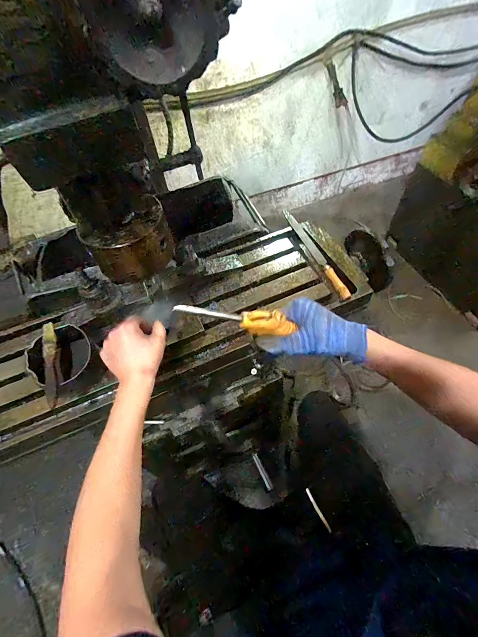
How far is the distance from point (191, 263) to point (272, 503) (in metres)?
0.507

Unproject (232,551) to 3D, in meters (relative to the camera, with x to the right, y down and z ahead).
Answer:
(-0.012, 0.432, 0.564)

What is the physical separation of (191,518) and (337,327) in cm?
48.3

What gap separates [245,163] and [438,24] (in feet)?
3.631

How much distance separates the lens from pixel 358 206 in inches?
83.19

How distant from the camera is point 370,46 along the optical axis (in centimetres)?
151.5

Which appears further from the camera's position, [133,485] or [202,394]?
[202,394]

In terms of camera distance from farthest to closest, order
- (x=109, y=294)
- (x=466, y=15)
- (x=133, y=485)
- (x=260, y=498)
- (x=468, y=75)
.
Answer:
1. (x=468, y=75)
2. (x=466, y=15)
3. (x=260, y=498)
4. (x=109, y=294)
5. (x=133, y=485)

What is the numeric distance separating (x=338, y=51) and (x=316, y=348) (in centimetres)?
169.1

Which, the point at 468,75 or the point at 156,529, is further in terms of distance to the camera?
the point at 468,75

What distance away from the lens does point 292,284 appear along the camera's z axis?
615mm

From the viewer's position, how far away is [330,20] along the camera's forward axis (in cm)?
135.4

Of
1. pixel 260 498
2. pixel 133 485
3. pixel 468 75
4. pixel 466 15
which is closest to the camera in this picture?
pixel 133 485

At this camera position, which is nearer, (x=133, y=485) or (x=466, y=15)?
(x=133, y=485)

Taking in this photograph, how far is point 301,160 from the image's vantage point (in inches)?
73.73

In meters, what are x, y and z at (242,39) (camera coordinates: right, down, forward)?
(0.017, -1.177, 1.281)

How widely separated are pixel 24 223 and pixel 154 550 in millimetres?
1591

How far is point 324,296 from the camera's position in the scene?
23.48 inches

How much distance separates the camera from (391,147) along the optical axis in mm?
2018

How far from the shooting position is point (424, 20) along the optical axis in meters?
1.466

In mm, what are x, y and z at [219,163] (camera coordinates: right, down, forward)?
(-108, -852, 1676)

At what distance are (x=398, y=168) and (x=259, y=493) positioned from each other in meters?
2.423

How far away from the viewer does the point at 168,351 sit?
0.655 metres
